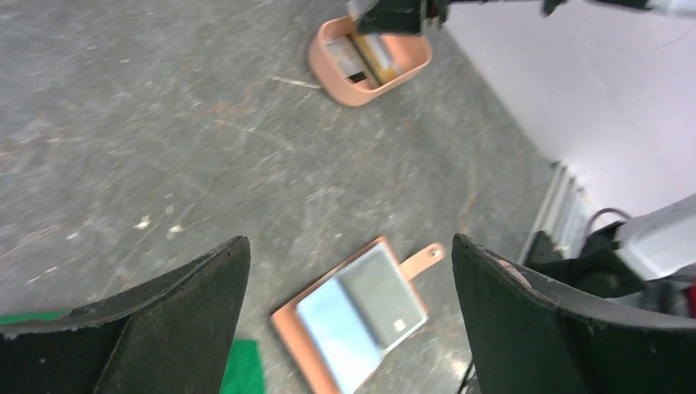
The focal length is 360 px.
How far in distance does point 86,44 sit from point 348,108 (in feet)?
0.888

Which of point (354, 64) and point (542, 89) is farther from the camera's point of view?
point (542, 89)

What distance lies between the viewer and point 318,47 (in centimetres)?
40.9

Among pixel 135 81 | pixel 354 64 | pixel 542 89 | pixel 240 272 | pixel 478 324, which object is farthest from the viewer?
pixel 542 89

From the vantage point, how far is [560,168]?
0.708m

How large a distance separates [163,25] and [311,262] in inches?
11.08

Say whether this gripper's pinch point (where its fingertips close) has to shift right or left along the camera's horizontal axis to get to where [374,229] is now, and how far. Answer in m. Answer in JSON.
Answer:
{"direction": "right", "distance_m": 0.026}

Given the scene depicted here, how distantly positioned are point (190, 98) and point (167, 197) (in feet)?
0.341

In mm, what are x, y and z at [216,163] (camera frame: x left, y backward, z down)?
(131, -338, -33)

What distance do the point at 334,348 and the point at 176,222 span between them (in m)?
0.177

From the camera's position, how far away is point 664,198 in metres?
0.651

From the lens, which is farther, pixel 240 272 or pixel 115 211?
pixel 115 211

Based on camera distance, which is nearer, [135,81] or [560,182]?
[135,81]

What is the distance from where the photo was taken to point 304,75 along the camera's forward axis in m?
0.432

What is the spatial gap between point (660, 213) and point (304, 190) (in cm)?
39.4

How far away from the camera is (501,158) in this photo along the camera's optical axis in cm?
60.6

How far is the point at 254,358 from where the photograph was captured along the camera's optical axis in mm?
289

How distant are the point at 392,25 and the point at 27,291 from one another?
39.7cm

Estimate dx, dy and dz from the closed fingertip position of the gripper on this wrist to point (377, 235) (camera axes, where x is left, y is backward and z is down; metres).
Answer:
(-0.030, -0.263, 0.025)

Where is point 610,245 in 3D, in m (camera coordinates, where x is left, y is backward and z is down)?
(-0.307, -0.421, 0.057)

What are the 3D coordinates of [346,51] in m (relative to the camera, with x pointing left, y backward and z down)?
(0.009, -0.472, -0.196)

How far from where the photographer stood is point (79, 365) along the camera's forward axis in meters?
0.056

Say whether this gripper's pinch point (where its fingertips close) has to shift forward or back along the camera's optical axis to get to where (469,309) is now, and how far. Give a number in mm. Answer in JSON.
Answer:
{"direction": "back", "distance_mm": 24}

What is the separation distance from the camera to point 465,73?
0.635 m

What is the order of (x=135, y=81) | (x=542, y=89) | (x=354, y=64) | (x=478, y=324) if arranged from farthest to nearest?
1. (x=542, y=89)
2. (x=354, y=64)
3. (x=135, y=81)
4. (x=478, y=324)

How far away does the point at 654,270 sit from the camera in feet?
1.289

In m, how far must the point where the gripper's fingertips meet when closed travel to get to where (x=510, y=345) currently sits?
0.074
